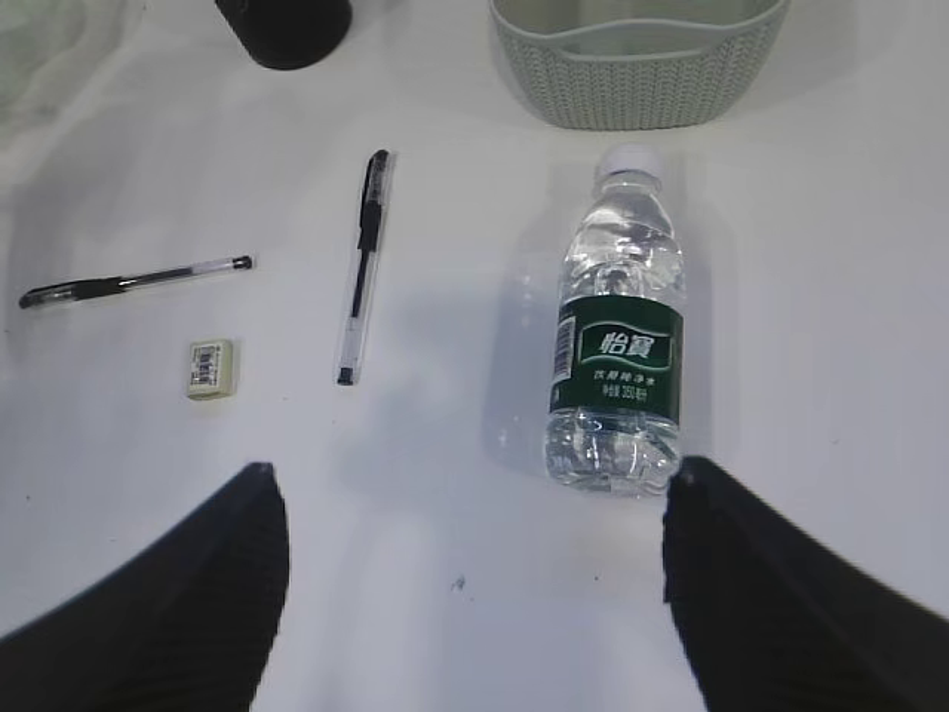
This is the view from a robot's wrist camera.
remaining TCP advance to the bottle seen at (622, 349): 18.8 cm
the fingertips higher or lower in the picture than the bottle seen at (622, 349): lower
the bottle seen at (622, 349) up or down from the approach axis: down
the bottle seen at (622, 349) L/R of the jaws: right
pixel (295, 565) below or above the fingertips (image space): below
